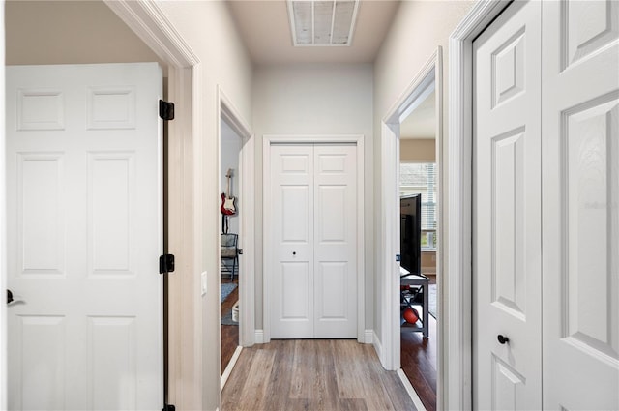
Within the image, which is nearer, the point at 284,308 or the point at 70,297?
the point at 70,297

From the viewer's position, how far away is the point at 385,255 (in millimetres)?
2549

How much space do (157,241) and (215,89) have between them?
0.97m

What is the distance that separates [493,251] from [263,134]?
2362mm

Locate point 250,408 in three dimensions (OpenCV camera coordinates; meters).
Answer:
(-0.39, 1.34, 2.06)

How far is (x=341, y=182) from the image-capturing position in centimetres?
312

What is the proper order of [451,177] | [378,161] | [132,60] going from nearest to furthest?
[451,177]
[132,60]
[378,161]

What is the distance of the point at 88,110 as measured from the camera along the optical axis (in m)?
1.52

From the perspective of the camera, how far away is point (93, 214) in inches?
59.4

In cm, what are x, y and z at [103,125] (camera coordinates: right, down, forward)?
(-100, -39, 152)

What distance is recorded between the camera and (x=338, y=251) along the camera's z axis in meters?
3.12

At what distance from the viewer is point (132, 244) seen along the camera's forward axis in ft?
4.92

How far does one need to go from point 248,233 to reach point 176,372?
1533mm

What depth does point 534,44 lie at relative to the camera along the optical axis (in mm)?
974

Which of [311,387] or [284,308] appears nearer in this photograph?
[311,387]

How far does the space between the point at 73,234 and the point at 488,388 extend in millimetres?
1943

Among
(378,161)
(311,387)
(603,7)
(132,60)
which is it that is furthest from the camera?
(378,161)

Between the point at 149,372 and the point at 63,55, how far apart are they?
167 centimetres

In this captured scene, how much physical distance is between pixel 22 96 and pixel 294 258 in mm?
2293

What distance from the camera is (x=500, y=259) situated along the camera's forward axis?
115 cm

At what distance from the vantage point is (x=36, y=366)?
1.51 meters

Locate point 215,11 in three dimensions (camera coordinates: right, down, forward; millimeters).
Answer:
(-569, -1174, 1892)

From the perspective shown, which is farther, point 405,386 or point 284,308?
point 284,308
